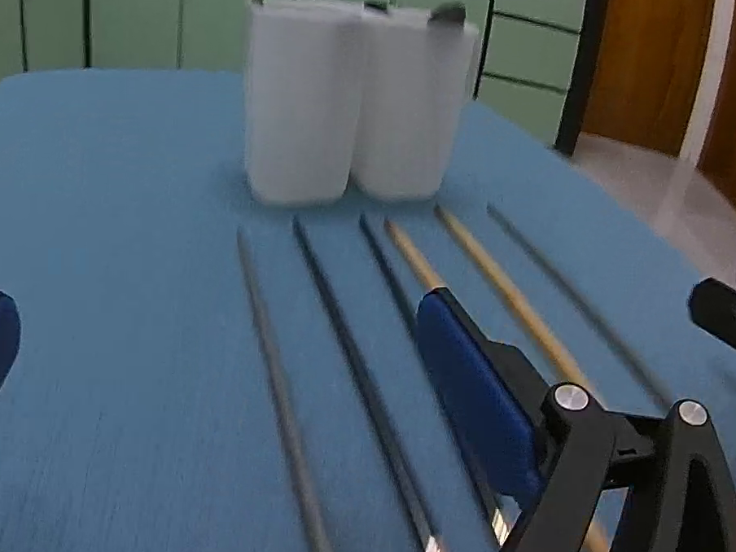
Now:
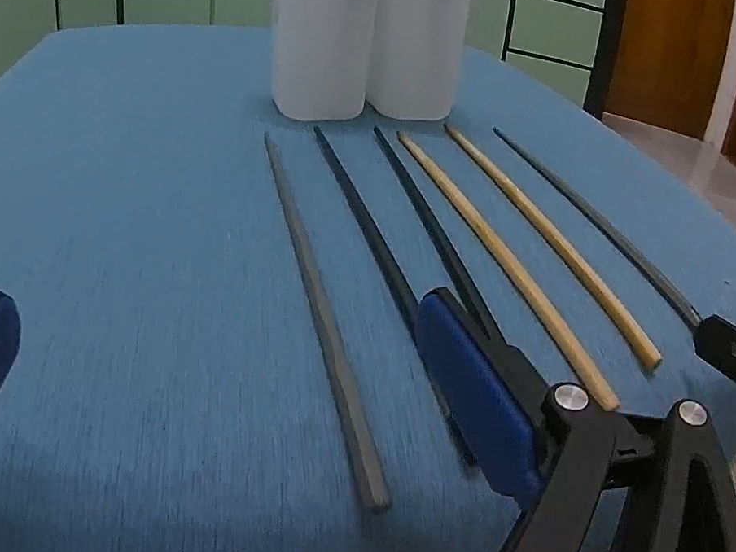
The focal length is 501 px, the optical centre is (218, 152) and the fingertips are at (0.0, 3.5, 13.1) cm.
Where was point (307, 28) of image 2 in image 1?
[287, 102]
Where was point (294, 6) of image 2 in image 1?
[273, 77]
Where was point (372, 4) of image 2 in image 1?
[360, 77]
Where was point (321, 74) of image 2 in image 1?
[301, 153]
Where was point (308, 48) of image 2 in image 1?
[288, 125]
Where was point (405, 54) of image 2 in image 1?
[395, 128]
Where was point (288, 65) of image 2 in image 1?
[265, 143]
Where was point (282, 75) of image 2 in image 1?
[258, 153]
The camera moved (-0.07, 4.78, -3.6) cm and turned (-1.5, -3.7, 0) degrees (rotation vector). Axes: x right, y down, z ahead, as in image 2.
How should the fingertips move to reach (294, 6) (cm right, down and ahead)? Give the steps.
Match in image 1: (273, 77)
Lens distortion: too large to triangulate
Depth by eye ≈ 32.1 cm
Right of the camera ≈ 5.1 cm
Down from the camera ≈ -9.7 cm
Offset = (right, down, depth) − fingertips = (5.1, -9.7, 32.1) − (0.0, 3.5, 13.1) = (5.1, -13.2, 19.0) cm
Between the fingers? no
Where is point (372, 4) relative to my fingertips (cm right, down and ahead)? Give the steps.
Match in image 1: (360, 77)
Lens distortion: too large to triangulate
Depth by eye ≈ 32.0 cm
Right of the camera ≈ 10.5 cm
Down from the camera ≈ -10.1 cm
Offset = (right, down, depth) − fingertips = (10.5, -10.1, 32.0) − (0.0, 3.5, 13.1) = (10.5, -13.6, 18.9) cm
Between the fingers? no
